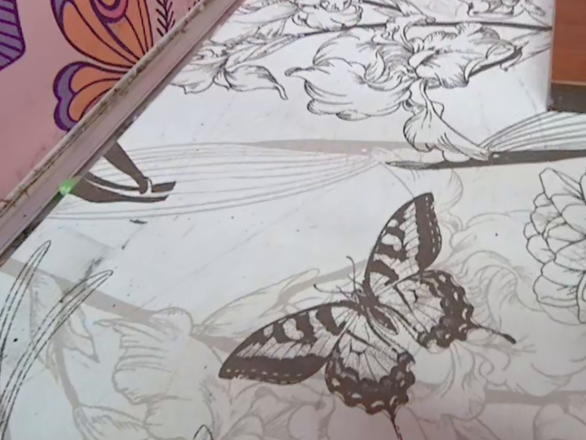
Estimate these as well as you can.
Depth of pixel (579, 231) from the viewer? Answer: roughly 8 in
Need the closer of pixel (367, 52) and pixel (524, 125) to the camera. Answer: pixel (524, 125)
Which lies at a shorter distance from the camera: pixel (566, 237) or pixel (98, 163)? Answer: pixel (566, 237)
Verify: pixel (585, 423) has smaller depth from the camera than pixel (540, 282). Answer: yes
